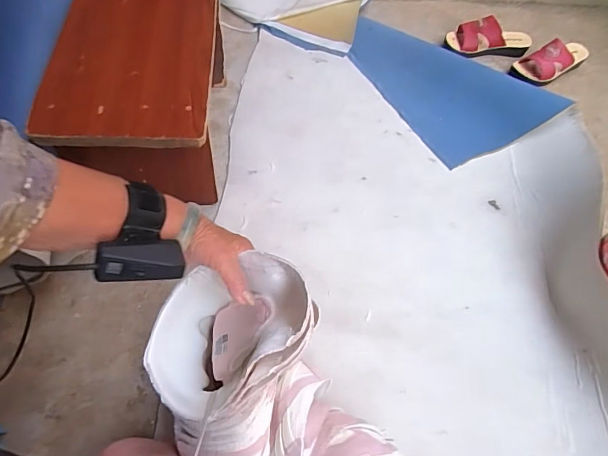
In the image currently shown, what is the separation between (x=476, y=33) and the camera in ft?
3.47

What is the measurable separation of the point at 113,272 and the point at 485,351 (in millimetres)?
625

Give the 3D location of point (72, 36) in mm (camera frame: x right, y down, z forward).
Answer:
(-381, -315, 695)

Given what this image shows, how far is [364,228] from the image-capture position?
32.54 inches

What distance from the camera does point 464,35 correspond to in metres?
1.07

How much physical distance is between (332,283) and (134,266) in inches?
18.52

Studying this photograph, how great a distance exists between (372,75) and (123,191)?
0.83 metres

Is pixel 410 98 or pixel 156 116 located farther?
pixel 410 98

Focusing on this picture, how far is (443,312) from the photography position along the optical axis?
752 mm

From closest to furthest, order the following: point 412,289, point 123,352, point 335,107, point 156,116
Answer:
point 156,116, point 123,352, point 412,289, point 335,107

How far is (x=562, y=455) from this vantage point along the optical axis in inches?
25.47

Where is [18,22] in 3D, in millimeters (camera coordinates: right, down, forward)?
(-492, -354, 727)

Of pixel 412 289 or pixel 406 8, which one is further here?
pixel 406 8

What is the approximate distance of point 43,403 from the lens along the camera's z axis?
65.4 centimetres

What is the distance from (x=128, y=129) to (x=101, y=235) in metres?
0.29

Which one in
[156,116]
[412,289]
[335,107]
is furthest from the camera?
[335,107]

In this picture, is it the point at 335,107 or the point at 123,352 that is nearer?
the point at 123,352

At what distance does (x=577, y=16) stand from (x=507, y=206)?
0.74m

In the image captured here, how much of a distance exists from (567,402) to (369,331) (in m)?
0.33

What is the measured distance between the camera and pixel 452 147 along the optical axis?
3.145 ft

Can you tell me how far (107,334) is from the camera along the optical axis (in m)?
0.71

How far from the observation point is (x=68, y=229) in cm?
33.2

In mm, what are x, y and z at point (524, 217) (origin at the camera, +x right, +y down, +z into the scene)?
(435, -20, 831)
